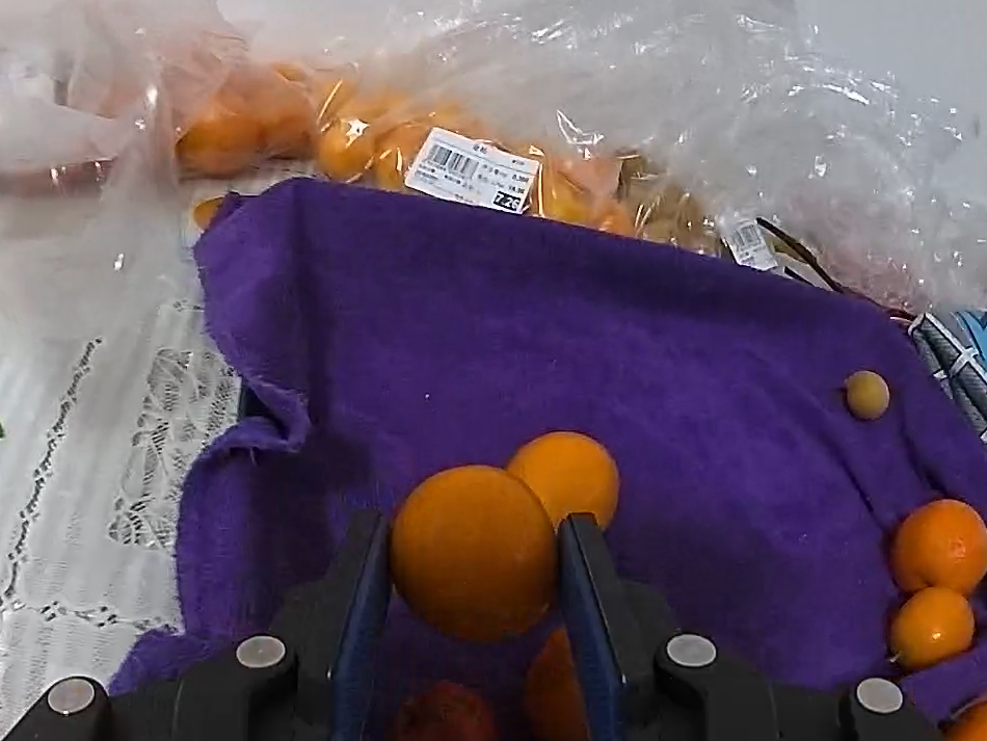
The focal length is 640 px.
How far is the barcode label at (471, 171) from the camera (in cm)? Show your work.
Physical span ~ 5.9 cm
Edges: (415, 156), (532, 189)
Span in the image = sqrt((532 - 415)**2 + (189 - 156)**2) = 122 px
Depth = focal length * physical span / span in the image = 640 * 5.9 / 122 = 31.0 cm
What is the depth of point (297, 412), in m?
0.138
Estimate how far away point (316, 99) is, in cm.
30.3
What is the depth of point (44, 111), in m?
0.152
